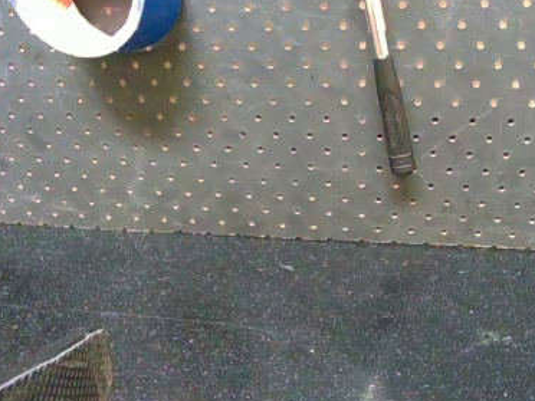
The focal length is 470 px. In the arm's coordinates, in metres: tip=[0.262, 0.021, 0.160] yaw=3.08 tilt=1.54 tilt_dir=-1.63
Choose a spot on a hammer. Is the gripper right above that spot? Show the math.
Hammer: at (399, 148)
Going straight down, the gripper lands: below the picture
Error right in the picture: about 0.044 m
Error up in the picture: about 0.241 m
Picture right, in the arm's axes = (cos(yaw), sin(yaw)) = (cos(3.08), sin(3.08)) = (-0.998, 0.062)
Picture up, in the arm's axes = (-sin(yaw), cos(yaw)) = (-0.062, -0.998)
Move = error right * picture right + error up * picture up = 0.044 * (-0.998, 0.062) + 0.241 * (-0.062, -0.998) = (-0.059, -0.238) m
Target = tip + move = (0.262, 0.021) + (-0.059, -0.238) = (0.203, -0.217) m
Length of the move = sqrt((-0.059)^2 + (-0.238)^2) = 0.245 m
Lined up (within 0.02 m)? 0.245 >= 0.02, so no
